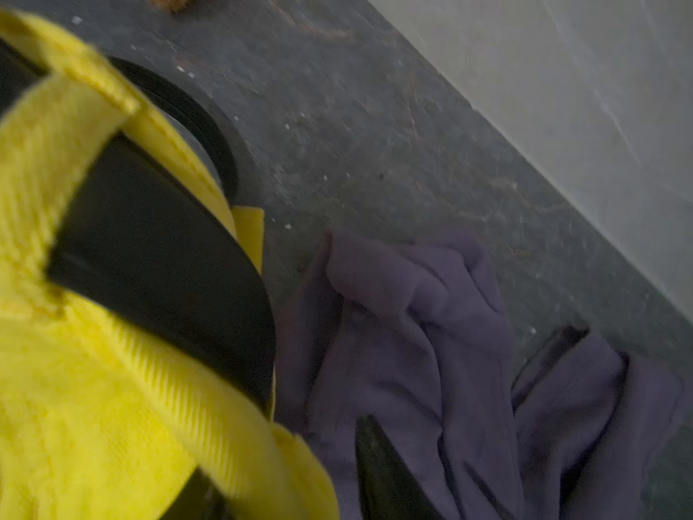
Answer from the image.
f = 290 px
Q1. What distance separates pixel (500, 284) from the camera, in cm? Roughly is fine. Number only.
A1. 34

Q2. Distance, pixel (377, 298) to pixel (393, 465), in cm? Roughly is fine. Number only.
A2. 16

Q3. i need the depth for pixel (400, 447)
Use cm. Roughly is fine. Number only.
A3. 23

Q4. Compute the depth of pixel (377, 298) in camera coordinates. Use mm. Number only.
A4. 232

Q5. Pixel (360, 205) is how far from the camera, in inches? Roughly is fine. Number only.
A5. 13

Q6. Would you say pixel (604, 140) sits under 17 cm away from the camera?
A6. no

